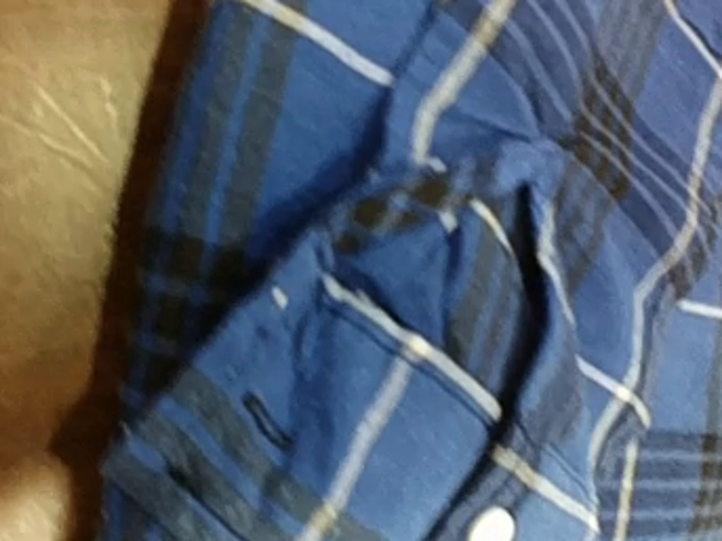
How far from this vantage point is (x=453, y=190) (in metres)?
0.14

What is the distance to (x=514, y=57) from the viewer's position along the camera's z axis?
0.15m

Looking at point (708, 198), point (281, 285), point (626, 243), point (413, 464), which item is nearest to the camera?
point (281, 285)

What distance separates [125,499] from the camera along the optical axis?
111mm

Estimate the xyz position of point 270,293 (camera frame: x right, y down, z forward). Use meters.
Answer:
(-0.015, 0.004, 0.116)

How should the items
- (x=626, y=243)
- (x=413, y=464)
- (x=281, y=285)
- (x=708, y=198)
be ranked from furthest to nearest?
1. (x=708, y=198)
2. (x=626, y=243)
3. (x=413, y=464)
4. (x=281, y=285)

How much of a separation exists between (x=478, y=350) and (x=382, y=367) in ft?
0.08

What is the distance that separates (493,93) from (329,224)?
0.05 m

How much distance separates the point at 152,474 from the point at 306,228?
1.99 inches

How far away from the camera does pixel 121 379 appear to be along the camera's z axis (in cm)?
12.7

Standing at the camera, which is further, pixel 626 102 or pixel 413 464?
pixel 626 102

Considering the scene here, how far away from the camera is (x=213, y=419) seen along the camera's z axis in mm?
113

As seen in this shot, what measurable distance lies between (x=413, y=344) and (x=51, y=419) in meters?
0.07

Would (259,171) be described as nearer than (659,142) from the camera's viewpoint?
Yes

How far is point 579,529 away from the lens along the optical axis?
18.3 cm

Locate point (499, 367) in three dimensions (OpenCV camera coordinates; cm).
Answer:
(3.0, 2.1, 15.1)

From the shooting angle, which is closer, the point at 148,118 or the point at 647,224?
the point at 148,118

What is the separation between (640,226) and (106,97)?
0.15 meters

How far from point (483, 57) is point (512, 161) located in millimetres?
24

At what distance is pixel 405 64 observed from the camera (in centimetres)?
14.3

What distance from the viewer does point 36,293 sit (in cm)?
11.7

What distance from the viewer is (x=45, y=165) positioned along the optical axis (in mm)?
116

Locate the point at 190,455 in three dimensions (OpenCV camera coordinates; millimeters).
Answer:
(-28, 31, 112)
